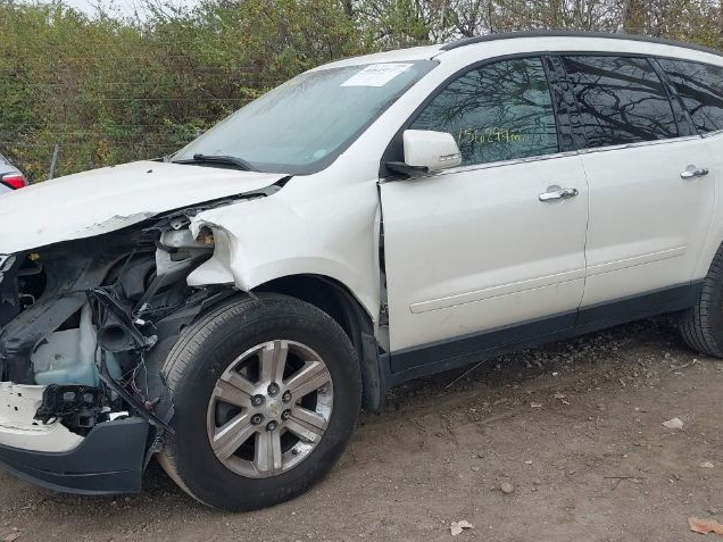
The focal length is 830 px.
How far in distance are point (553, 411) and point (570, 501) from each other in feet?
3.23

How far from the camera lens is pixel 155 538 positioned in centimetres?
321

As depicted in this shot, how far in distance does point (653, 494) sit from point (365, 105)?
2.11 m

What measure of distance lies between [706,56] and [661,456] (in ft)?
8.53

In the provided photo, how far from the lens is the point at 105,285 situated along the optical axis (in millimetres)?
3376

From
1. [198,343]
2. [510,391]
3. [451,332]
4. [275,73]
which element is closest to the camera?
[198,343]

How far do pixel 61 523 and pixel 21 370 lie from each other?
0.71 metres

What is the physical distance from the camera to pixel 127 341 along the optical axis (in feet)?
10.3

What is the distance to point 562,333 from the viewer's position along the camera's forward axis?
431 cm

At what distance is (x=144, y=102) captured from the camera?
33.2ft

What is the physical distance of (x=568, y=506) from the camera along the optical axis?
3401 millimetres

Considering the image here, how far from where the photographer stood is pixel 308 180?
3.45 metres

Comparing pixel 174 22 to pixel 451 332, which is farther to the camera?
pixel 174 22

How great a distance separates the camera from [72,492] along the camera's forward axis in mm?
3120

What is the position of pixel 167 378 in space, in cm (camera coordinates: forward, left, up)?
(306, 72, -40)

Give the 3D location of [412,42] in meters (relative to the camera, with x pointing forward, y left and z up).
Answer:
(9.64, -0.58, 2.64)

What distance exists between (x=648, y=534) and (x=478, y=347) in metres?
1.16

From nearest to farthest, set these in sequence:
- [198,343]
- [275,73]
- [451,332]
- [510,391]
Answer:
[198,343], [451,332], [510,391], [275,73]

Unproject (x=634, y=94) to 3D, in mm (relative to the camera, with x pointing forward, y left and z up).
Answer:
(4567, -1494, 963)

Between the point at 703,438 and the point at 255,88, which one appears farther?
the point at 255,88

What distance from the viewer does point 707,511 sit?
3.34 metres

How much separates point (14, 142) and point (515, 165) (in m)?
9.65

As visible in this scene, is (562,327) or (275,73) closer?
(562,327)
